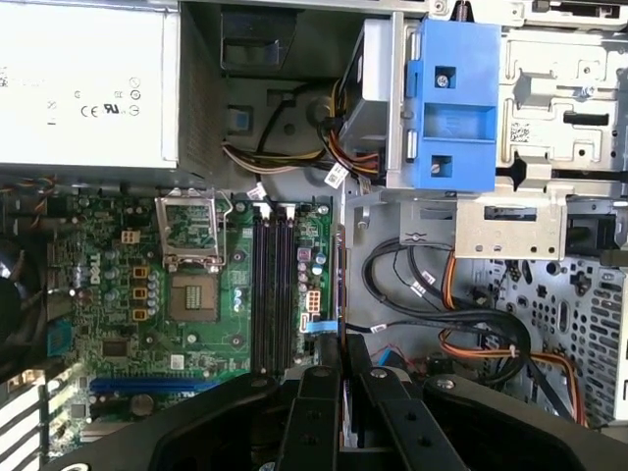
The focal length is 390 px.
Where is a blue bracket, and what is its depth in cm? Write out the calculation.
Location: (452, 83)
Edge pixels: (449, 190), (454, 22)
Span in pixels = √((454 - 449)² + (190 - 22)²) = 168 px
Physical span ≈ 8.2 cm
Depth = focal length · physical span / span in pixels = 390 · 8.2 / 168 = 19.0 cm
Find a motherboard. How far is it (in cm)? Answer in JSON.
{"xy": [155, 328], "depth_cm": 33.8}
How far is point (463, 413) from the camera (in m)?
0.099
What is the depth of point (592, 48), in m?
0.203
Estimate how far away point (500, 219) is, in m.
0.203
